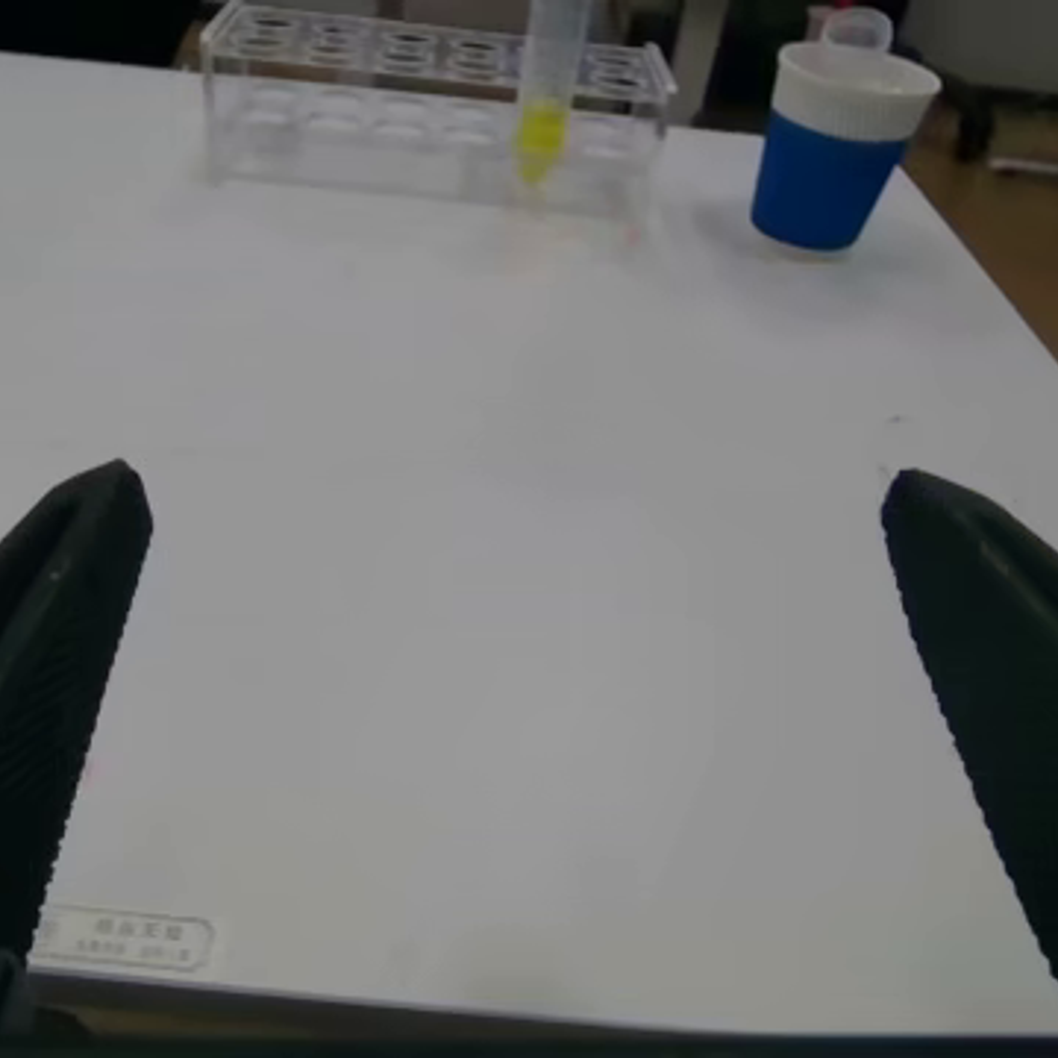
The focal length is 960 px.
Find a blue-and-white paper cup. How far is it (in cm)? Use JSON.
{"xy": [853, 92], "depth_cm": 44.5}
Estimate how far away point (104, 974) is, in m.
0.213
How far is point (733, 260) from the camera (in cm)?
50.1
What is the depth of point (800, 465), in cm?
37.4
